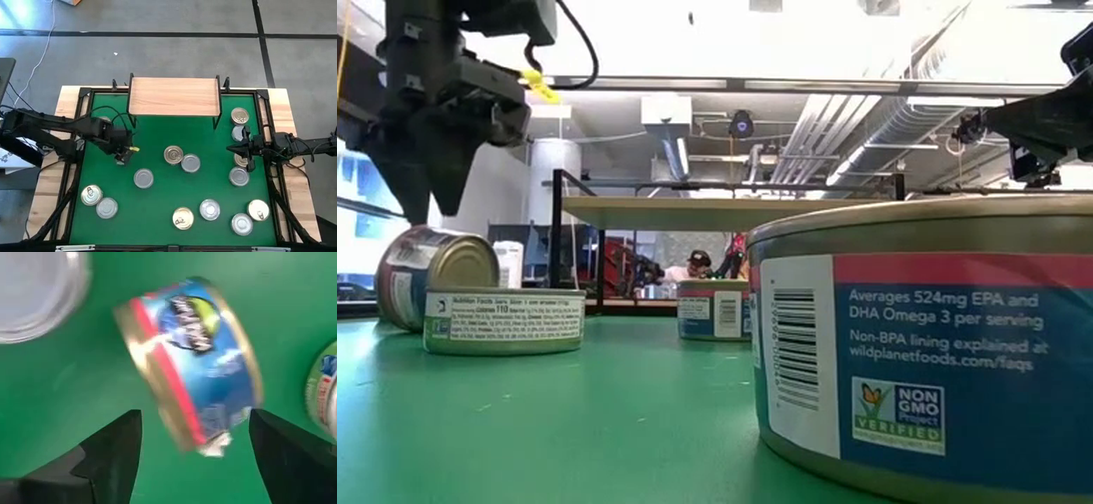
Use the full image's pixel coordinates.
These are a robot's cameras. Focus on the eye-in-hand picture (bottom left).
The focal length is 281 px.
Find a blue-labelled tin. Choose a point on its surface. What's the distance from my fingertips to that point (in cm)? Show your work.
Where the fingertips would meet: at (200, 423), depth ~ 11.0 cm
Blue-labelled tin: at (189, 364), depth ~ 9.9 cm
Forward = object depth - fingertip depth = 9.9 - 11.0 = -1.1 cm
Right of the fingertips ~ -0.5 cm
Down from the fingertips ~ -2.2 cm
Straight-line distance = sqrt(forward**2 + right**2 + down**2) = sqrt((-1.1)**2 + (-0.5)**2 + (-2.2)**2) = 2.5 cm
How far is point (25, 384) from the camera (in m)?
0.187
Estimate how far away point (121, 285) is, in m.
0.173
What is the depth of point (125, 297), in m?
0.175
